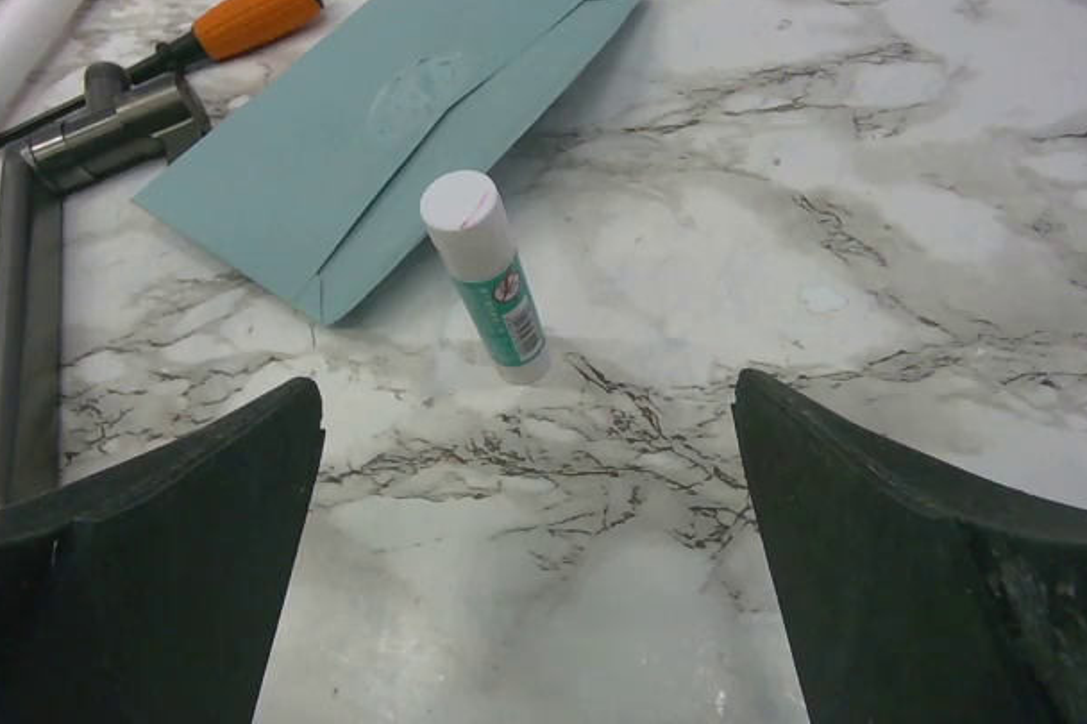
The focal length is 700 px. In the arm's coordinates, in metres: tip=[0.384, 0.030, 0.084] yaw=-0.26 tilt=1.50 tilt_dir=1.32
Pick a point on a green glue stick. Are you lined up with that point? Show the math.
Green glue stick: pixel (463, 213)
Spot straight below the gripper: (570, 509)
Gap right in the picture ≈ -0.014 m
Gap up in the picture ≈ 0.044 m
Picture right, in the arm's axes = (cos(yaw), sin(yaw)) = (cos(-0.26), sin(-0.26)) = (0.966, -0.257)
Picture up, in the arm's axes = (-sin(yaw), cos(yaw)) = (0.257, 0.966)
Move = gap right * picture right + gap up * picture up = -0.014 * (0.966, -0.257) + 0.044 * (0.257, 0.966) = (-0.002, 0.046) m
New position = tip + move = (0.384, 0.030) + (-0.002, 0.046) = (0.382, 0.076) m
Length of the move = sqrt((-0.002)^2 + 0.046^2) = 0.046 m
Lined up (within 0.02 m)? 0.046 >= 0.02, so no
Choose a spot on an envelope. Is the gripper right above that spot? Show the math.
Envelope: pixel (304, 188)
Spot straight below the gripper: (570, 509)
Gap right in the picture ≈ -0.102 m
Gap up in the picture ≈ 0.131 m
Picture right, in the arm's axes = (cos(yaw), sin(yaw)) = (cos(-0.26), sin(-0.26)) = (0.966, -0.257)
Picture up, in the arm's axes = (-sin(yaw), cos(yaw)) = (0.257, 0.966)
Move = gap right * picture right + gap up * picture up = -0.102 * (0.966, -0.257) + 0.131 * (0.257, 0.966) = (-0.065, 0.153) m
New position = tip + move = (0.384, 0.030) + (-0.065, 0.153) = (0.319, 0.183) m
Length of the move = sqrt((-0.065)^2 + 0.153^2) = 0.166 m
Lined up (within 0.02 m)? 0.166 >= 0.02, so no
